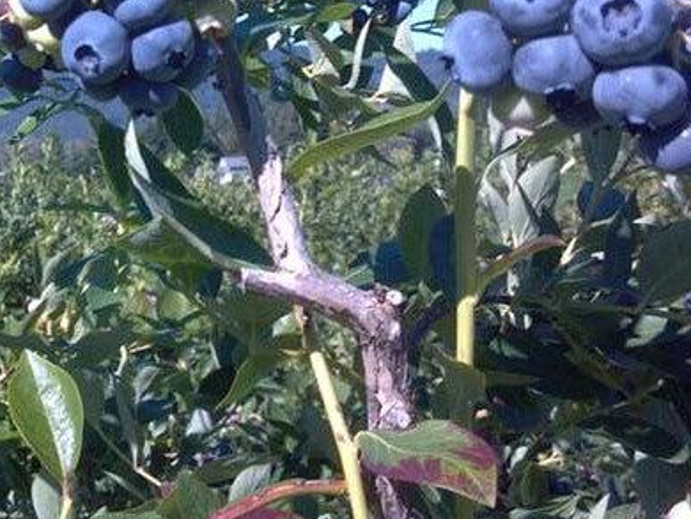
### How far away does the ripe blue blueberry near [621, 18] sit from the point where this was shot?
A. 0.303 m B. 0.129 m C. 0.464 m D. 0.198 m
A

